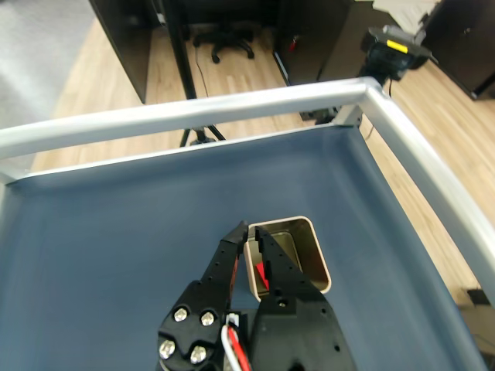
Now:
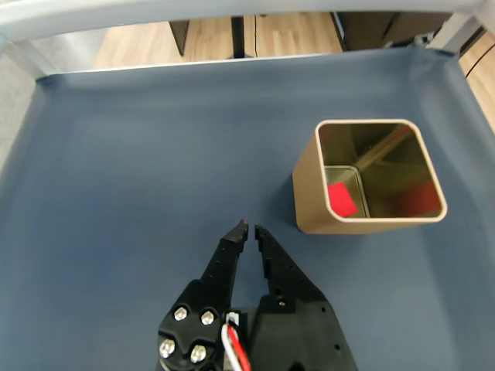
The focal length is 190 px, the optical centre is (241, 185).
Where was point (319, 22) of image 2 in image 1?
[266, 66]
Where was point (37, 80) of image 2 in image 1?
[7, 185]
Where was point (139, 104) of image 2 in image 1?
[111, 197]
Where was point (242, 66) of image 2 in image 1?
[197, 153]
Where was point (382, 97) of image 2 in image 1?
[305, 168]
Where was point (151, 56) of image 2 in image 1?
[112, 106]
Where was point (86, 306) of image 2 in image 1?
out of view
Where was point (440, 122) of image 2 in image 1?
[348, 184]
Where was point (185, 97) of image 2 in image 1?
[151, 186]
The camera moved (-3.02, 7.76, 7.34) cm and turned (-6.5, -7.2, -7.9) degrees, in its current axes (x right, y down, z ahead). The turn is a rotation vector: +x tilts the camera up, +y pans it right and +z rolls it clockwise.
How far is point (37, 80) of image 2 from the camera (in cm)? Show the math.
Match in image 1: (7, 185)
Lens distortion: too large to triangulate
Estimated depth ≈ 31.6 cm
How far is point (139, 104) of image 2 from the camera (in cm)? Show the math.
Match in image 1: (111, 197)
Lens distortion: small
With the camera's turn undone = (111, 197) rotated by (6.5, 7.2, 7.9) degrees = (144, 160)
Shift in y = 160 - 104 = 56 px
Pixels from centre = 160 - 185 = -25 px
Depth = (focal length * move down - pixels from centre * move ahead) / shift = (190 * 7.76 - (-25) * 7.34) / 56 = (1474.4 - (-183.5)) / 56 = 1657.9 / 56 = 29.6 cm
